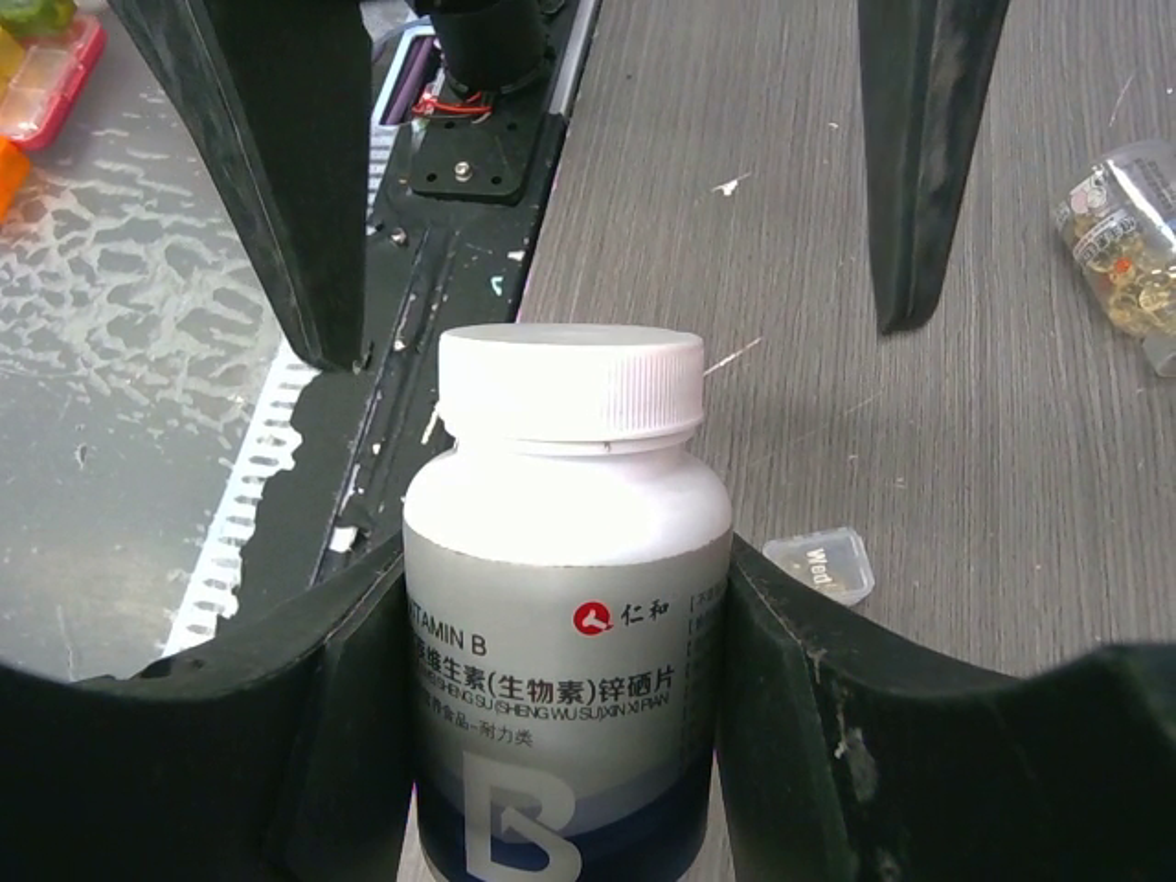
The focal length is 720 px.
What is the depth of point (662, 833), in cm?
10.5
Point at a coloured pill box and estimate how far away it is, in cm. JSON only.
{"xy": [46, 74], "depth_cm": 49.4}
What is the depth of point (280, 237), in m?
0.11
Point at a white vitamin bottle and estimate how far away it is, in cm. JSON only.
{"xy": [561, 552], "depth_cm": 9.0}
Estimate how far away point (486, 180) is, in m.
0.41
